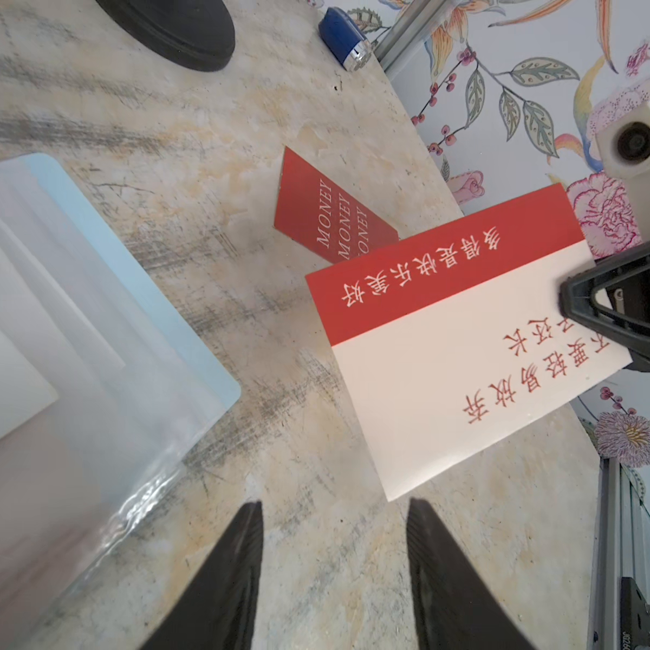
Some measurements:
end effector line-up move for the red-and-white card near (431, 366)	Right by 38 mm, then up by 3 mm
the album offset left or right of the fingertips	Left by 95 mm
Camera frame vertical offset sign from the gripper axis for the album	Up
distance from camera to the album	179 mm
